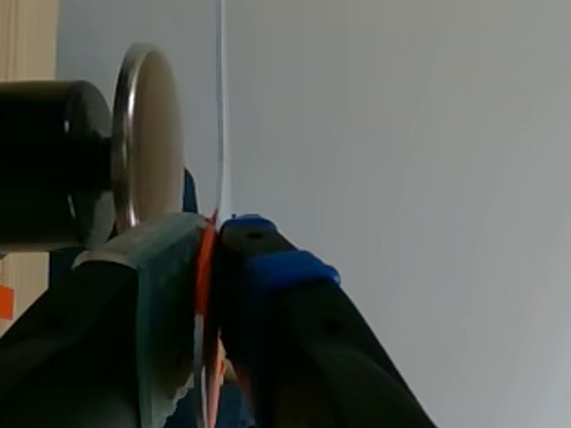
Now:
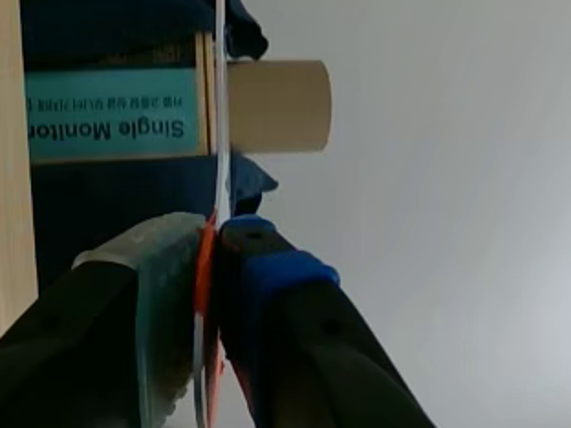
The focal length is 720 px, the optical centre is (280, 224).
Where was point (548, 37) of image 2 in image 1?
[536, 266]
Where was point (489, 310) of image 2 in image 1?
out of view
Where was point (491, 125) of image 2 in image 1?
[489, 349]
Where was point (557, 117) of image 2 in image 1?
[553, 341]
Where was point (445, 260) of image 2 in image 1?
out of view
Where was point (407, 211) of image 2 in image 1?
out of view
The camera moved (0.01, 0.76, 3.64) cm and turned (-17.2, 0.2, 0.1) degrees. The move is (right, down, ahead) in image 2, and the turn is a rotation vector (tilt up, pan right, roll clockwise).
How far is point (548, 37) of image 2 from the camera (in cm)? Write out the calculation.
Match in image 1: (536, 266)
Lens distortion: small
With the camera's turn undone = (536, 266) rotated by (17.2, -0.2, -0.1) degrees = (540, 46)
Parallax in y = 46 - 37 = 9 px, too small to triangulate
Estimated depth ≈ 106.6 cm
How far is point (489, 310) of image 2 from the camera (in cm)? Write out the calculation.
Match in image 1: out of view, so can't triangulate
Estimated depth ≈ 157.6 cm
